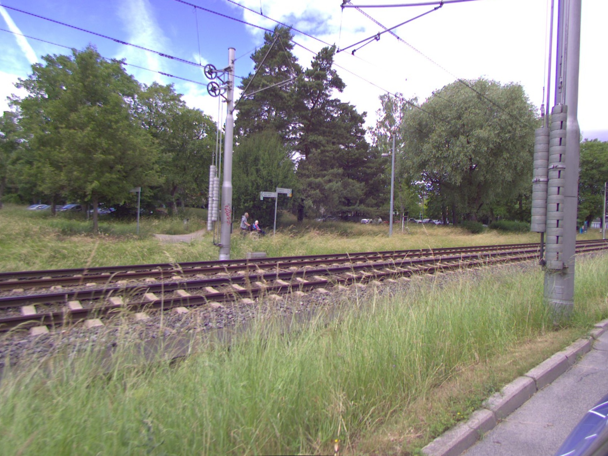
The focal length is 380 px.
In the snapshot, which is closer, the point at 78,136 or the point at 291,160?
the point at 78,136

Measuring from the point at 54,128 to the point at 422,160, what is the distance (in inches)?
1346

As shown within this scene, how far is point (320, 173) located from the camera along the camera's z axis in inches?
1141

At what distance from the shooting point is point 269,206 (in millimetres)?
26275

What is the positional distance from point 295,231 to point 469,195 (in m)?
24.7

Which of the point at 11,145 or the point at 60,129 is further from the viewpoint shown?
the point at 11,145

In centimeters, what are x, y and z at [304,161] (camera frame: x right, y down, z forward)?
(3, -491, 2884)

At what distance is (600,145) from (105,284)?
81.9 meters

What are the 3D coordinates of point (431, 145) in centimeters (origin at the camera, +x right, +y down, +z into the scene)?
(1326, -828, 3955)

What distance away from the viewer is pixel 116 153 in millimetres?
18443

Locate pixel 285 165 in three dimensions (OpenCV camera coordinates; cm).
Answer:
(-130, -418, 2607)

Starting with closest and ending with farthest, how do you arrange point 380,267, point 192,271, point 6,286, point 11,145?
point 6,286 < point 192,271 < point 380,267 < point 11,145

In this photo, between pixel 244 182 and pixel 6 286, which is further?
pixel 244 182

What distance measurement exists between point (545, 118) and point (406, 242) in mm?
18891

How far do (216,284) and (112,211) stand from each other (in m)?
27.8

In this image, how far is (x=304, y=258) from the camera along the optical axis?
14.7m

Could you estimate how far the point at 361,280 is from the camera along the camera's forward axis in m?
9.66

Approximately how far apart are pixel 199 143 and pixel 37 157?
19.0m

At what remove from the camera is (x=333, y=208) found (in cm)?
2916

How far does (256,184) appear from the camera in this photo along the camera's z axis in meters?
25.1

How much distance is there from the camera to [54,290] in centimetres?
727

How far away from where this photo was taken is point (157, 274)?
9493mm

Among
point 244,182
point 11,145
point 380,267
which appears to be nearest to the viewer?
point 380,267
